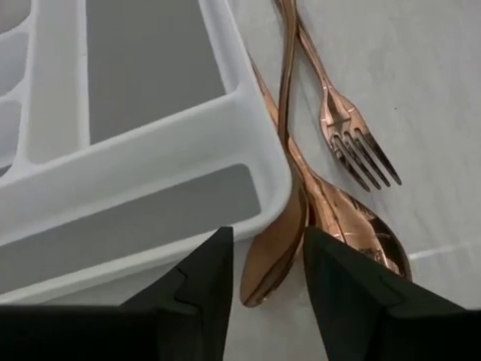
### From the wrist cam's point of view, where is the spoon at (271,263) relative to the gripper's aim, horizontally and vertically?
right by 0.1 inches, down by 0.8 inches

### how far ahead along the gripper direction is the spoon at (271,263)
0.6 inches

